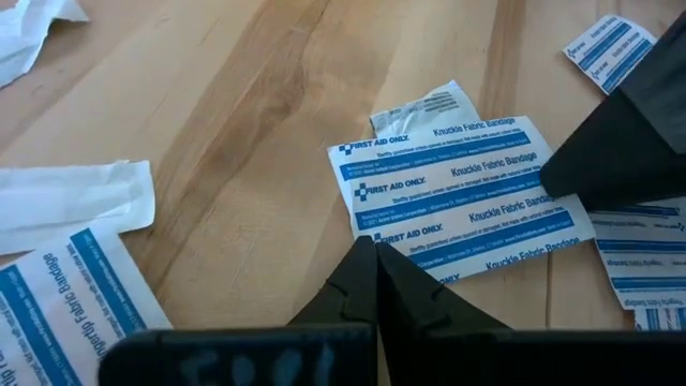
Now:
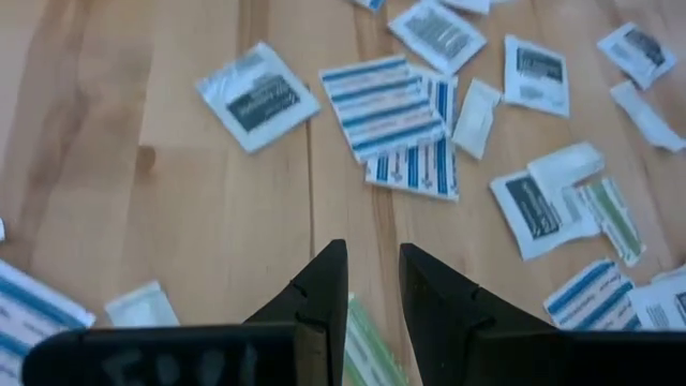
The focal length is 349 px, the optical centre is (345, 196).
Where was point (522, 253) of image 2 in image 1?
out of view
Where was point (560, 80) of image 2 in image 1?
out of view
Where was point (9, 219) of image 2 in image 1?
[163, 199]
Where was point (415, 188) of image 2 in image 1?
hidden
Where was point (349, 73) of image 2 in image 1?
hidden
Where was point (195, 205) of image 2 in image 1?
hidden
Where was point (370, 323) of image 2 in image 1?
out of view
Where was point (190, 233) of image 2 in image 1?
hidden
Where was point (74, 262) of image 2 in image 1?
[222, 300]
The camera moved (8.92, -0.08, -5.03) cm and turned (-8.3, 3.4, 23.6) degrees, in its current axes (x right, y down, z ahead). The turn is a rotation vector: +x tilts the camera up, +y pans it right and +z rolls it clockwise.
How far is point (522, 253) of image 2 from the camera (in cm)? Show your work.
Same point in image 1: out of view, so can't triangulate
Depth by eye ≈ 19.1 cm
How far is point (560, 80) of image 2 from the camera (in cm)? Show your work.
Same point in image 1: out of view, so can't triangulate
Depth by eye ≈ 24.5 cm
